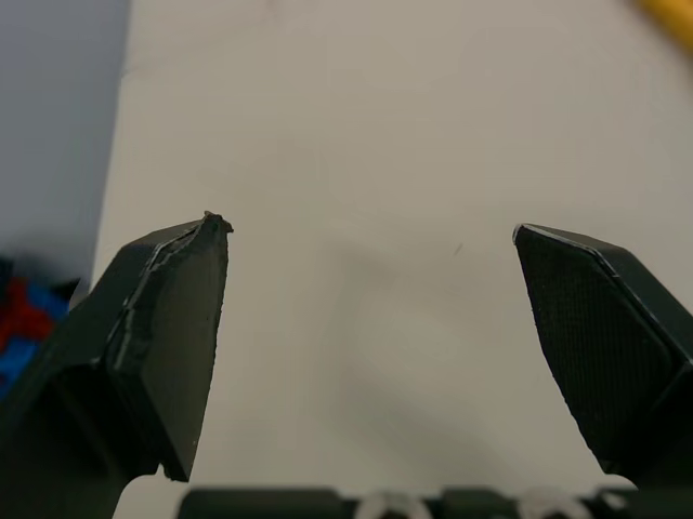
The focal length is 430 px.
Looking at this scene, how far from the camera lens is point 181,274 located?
0.226ft

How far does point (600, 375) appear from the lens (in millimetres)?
70

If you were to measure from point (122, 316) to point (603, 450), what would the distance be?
7.8 cm

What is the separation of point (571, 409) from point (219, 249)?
0.254ft

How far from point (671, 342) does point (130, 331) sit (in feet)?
0.241

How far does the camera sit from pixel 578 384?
7.6cm

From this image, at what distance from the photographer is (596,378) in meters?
0.071

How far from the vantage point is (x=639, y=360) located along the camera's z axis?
0.202 feet

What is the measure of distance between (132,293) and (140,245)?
14mm

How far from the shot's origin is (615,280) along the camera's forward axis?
0.067 m

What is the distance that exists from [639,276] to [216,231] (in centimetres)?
7.9

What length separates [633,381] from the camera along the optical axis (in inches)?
2.47

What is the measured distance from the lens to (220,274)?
0.311ft

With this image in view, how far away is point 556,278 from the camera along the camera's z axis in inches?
3.27

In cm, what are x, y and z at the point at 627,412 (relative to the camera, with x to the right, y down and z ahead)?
(4.3, 2.4, 6.4)

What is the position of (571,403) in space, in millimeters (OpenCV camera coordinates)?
(42, 27, 78)

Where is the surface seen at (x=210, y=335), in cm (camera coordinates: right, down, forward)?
(-2.7, 1.6, 8.4)
